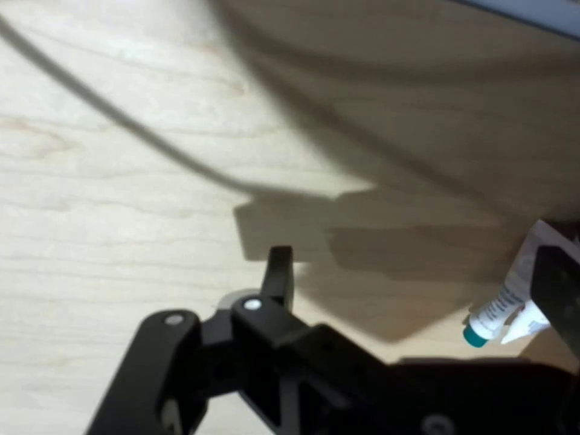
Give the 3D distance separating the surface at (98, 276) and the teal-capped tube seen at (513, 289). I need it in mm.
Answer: roughly 174 mm
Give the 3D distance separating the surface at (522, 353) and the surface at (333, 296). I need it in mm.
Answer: roughly 117 mm
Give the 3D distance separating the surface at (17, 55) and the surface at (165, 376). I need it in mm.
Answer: roughly 105 mm
